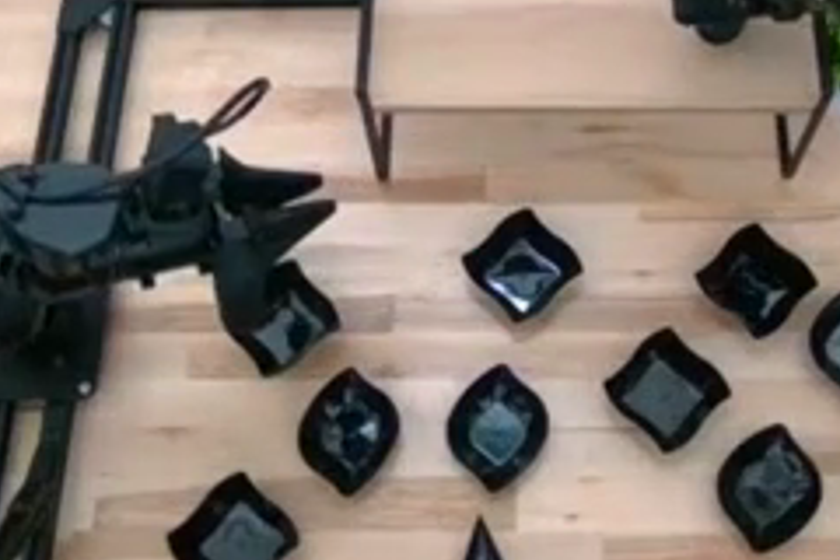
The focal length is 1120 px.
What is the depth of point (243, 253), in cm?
75.0
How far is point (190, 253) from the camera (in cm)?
78.8
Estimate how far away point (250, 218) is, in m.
0.78
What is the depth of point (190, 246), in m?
0.79
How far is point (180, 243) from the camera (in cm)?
78.1
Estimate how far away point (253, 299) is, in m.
0.75
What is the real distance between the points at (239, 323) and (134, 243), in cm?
9.2
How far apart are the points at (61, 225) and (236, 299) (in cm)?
12.1
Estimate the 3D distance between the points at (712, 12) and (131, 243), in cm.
47.8
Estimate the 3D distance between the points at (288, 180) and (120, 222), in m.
0.13
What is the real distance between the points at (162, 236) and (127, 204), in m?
0.03
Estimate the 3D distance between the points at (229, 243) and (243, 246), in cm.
1.0
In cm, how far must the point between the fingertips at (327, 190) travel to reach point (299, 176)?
2.4
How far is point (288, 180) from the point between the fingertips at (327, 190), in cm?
3.0
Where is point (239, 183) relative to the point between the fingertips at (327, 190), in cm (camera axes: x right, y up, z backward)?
-6.3, 0.6, 1.3
